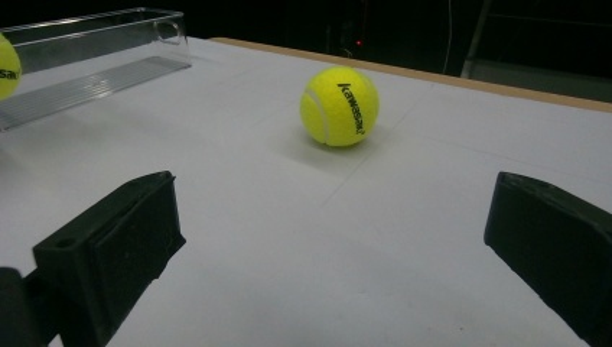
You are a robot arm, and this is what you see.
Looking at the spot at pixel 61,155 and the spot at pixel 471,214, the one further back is the spot at pixel 61,155.
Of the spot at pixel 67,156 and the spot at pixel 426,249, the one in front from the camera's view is the spot at pixel 426,249.
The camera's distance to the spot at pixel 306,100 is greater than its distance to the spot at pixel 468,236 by 5.8 centimetres.
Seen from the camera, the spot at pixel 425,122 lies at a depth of 32.2 centimetres.
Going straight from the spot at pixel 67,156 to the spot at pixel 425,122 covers 33.6 centimetres.
